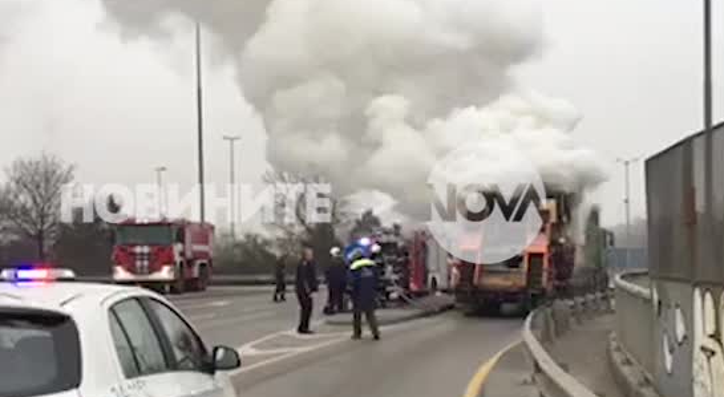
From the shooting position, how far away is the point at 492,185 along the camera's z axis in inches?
1125

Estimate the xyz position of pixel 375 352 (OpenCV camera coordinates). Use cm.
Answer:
(21, 243, 1899)

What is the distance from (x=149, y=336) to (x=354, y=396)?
24.2 ft

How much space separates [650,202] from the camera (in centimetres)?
1354

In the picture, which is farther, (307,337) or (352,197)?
(352,197)

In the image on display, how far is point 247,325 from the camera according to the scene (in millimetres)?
25418

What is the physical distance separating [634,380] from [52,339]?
31.4ft

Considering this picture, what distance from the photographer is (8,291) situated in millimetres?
5512

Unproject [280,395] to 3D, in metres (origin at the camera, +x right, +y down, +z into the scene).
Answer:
(-0.90, 2.18, 13.28)

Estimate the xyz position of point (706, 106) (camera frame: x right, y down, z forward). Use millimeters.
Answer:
(6628, -1767, 23541)

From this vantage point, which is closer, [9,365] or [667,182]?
[9,365]

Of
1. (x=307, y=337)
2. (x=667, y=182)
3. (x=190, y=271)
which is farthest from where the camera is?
(x=190, y=271)

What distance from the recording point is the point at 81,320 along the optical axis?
206 inches

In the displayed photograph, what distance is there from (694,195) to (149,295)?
579 cm

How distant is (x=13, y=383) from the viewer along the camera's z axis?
16.1 feet

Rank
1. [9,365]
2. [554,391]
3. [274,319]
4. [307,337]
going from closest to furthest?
[9,365], [554,391], [307,337], [274,319]

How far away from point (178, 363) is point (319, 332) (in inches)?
669

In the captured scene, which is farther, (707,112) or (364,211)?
(364,211)

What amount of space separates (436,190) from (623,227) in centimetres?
1666

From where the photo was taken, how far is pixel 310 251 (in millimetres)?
23287

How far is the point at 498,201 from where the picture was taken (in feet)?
94.2

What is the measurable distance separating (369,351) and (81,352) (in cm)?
1430

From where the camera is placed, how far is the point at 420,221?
32455 millimetres
